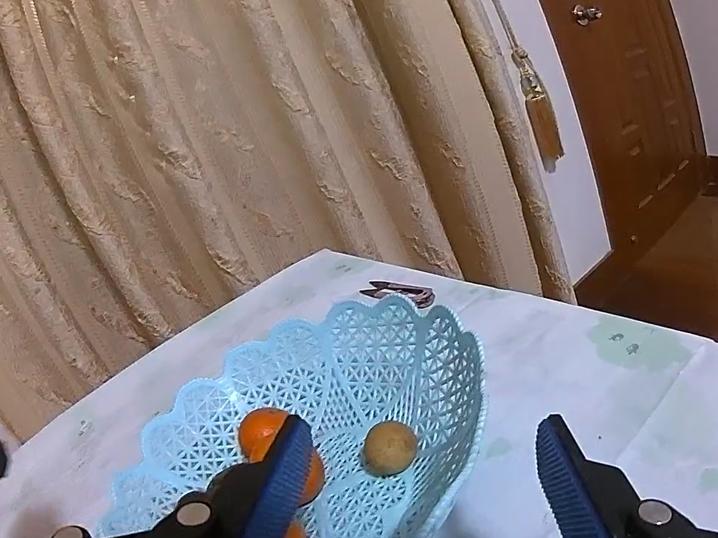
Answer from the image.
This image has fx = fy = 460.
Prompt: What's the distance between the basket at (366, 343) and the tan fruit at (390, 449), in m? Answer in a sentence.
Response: A string stretched from the basket at (366, 343) to the tan fruit at (390, 449) would measure 0.082 m.

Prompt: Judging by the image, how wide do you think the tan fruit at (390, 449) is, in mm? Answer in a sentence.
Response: The tan fruit at (390, 449) is approximately 26 mm in width.

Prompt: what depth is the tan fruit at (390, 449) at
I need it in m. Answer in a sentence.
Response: Measured from the camera, the tan fruit at (390, 449) is 0.207 m away.

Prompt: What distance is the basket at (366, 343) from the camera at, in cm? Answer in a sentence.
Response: The basket at (366, 343) is at a depth of 27.4 cm.

